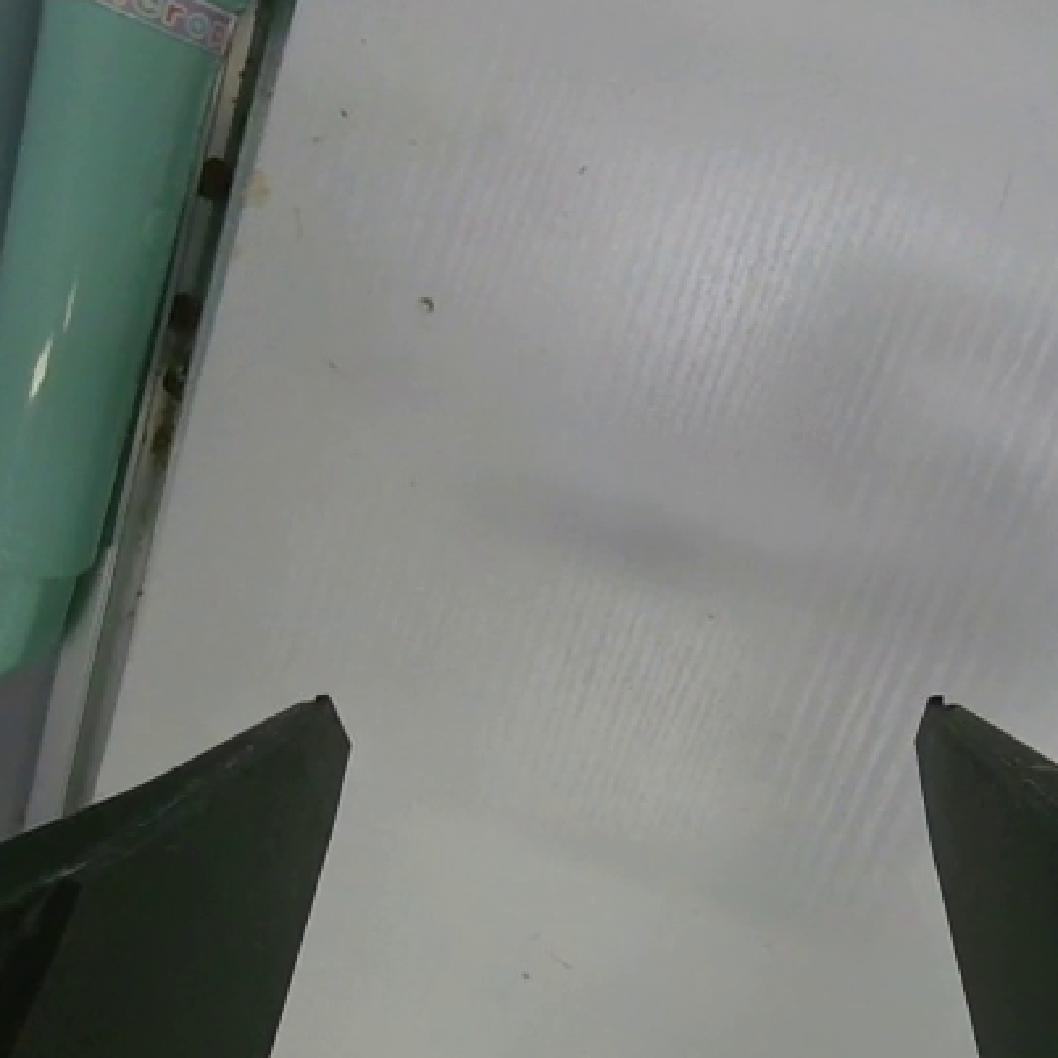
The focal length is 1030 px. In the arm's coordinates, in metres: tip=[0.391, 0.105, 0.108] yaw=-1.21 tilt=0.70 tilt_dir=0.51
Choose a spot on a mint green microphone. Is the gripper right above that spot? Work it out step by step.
Mint green microphone: at (135, 32)
Spot straight below the gripper: (693, 607)
Gap right in the image ≈ -0.113 m
Gap up in the image ≈ 0.122 m
Image right, in the arm's axes = (cos(yaw), sin(yaw)) = (cos(-1.21), sin(-1.21)) = (0.353, -0.936)
Image up, in the arm's axes = (-sin(yaw), cos(yaw)) = (0.936, 0.353)
Move = gap right × image right + gap up × image up = -0.113 × (0.353, -0.936) + 0.122 × (0.936, 0.353) = (0.074, 0.149) m
Goal = tip + move = (0.391, 0.105) + (0.074, 0.149) = (0.465, 0.254) m
Distance to move = √(0.074² + 0.149²) = 0.166 m
Lined up (within 0.02 m)? 0.166 ≥ 0.02, so no
